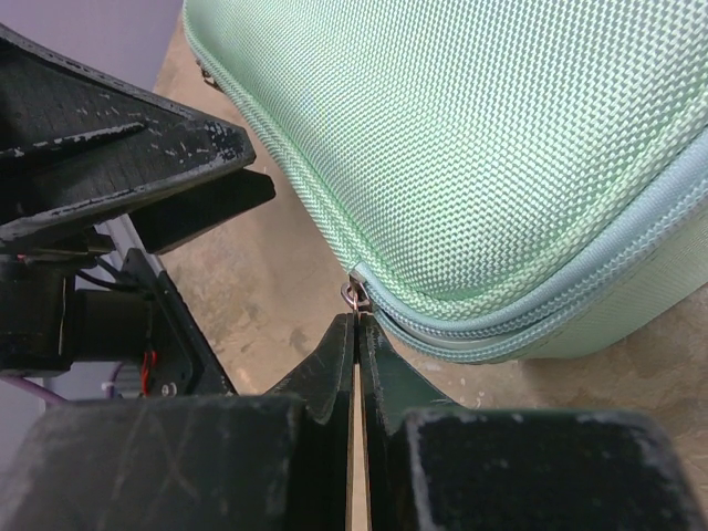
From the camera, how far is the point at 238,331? 0.321 meters.
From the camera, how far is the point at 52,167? 0.137 meters.
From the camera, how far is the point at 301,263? 0.281 meters.
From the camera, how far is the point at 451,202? 0.101 meters.
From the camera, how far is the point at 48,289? 0.316 meters.
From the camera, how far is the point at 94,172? 0.140 meters.
